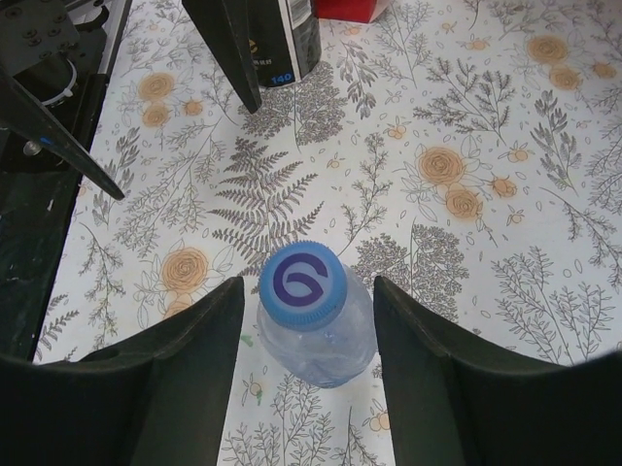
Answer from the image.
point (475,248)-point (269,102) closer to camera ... point (475,248)
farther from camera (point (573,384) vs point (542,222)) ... point (542,222)
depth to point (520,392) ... 5 cm
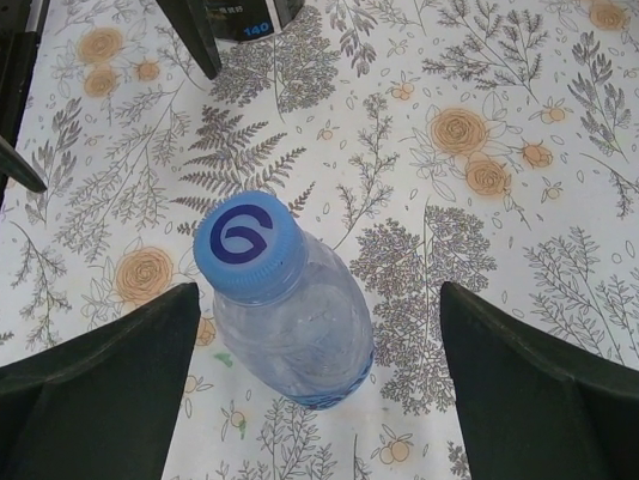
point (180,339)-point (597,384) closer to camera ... point (597,384)
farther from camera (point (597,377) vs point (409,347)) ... point (409,347)
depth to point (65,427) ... 7 cm
